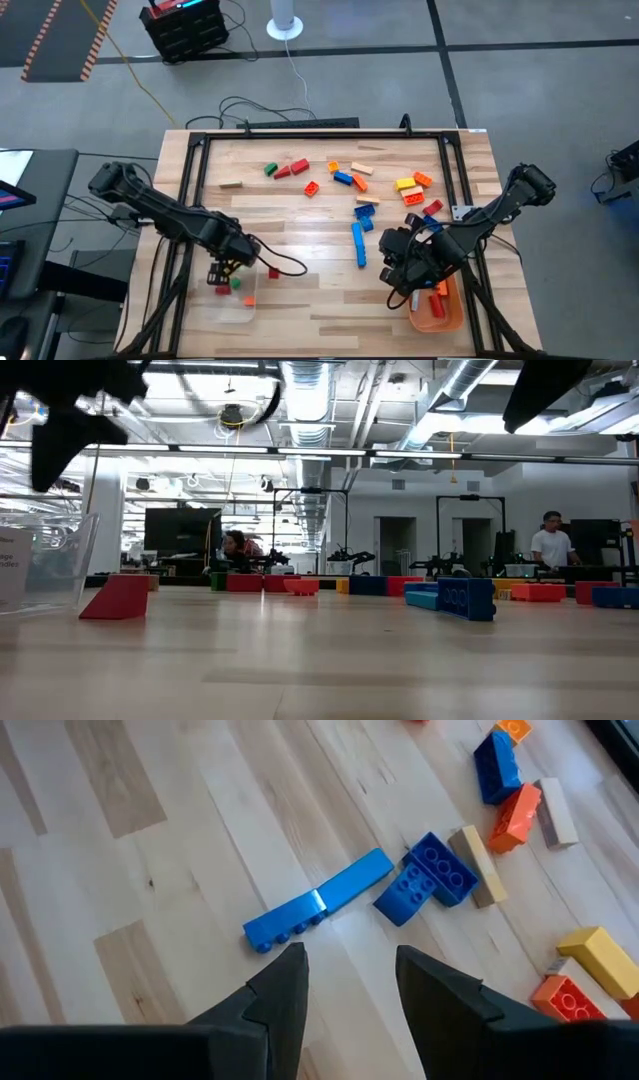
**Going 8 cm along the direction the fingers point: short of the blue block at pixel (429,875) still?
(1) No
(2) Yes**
2

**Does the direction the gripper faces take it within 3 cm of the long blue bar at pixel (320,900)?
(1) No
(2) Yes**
1

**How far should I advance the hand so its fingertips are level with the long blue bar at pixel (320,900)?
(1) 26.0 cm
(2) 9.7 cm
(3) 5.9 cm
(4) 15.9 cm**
4

